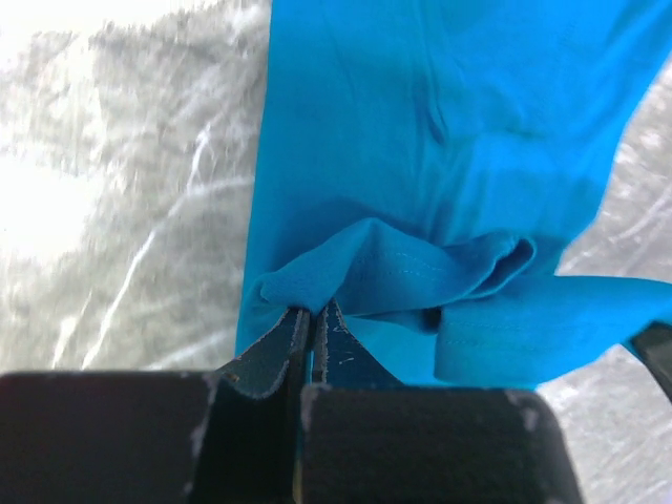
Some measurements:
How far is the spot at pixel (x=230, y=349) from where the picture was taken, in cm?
20.5 centimeters
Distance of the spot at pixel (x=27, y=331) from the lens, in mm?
165 millimeters
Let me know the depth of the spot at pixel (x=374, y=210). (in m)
0.197 meters
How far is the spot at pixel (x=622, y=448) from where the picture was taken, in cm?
44.9 centimeters
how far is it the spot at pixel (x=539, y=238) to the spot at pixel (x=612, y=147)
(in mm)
67 millimeters
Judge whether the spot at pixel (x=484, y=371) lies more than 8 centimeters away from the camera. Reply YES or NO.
YES
